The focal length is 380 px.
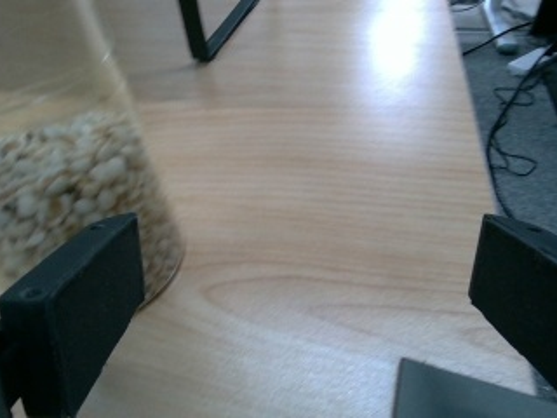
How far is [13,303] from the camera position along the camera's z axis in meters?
0.059

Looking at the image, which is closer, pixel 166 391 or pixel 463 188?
pixel 166 391

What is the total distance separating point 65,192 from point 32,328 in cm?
4.7

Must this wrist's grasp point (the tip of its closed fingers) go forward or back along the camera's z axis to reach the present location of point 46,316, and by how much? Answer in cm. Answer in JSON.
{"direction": "back", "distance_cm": 5.3}

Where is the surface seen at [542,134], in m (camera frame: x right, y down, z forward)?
(0.782, -0.219, 1.127)

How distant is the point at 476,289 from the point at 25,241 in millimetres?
117

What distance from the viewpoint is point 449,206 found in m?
0.160

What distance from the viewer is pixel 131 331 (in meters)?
0.131

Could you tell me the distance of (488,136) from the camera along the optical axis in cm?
113.7

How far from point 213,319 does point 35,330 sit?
0.077m

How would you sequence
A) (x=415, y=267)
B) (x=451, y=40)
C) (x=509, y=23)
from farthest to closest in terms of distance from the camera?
(x=509, y=23) > (x=451, y=40) > (x=415, y=267)

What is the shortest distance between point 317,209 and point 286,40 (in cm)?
16.6

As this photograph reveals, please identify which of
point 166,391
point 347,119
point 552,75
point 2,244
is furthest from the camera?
point 552,75

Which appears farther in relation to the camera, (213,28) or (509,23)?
(509,23)

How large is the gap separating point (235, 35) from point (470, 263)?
235 millimetres

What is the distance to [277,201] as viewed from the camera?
6.64 inches

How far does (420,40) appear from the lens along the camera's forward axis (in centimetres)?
26.1

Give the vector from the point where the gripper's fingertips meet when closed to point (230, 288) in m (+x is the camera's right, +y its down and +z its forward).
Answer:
(-0.025, 0.023, 0.028)

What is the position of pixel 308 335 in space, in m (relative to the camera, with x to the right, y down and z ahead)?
(0.010, 0.042, 0.126)

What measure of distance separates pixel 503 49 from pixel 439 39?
1.472 m

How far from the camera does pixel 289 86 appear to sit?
0.763 ft

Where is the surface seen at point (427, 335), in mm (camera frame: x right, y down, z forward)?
(49, 41, 124)

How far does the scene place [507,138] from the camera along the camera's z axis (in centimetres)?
113.0

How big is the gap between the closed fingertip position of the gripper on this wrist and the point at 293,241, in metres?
0.041

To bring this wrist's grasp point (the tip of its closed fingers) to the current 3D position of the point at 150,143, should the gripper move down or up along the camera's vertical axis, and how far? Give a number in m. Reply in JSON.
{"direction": "up", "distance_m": 0.042}

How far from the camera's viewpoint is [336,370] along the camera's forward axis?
118 millimetres

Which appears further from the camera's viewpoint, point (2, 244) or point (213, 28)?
point (213, 28)
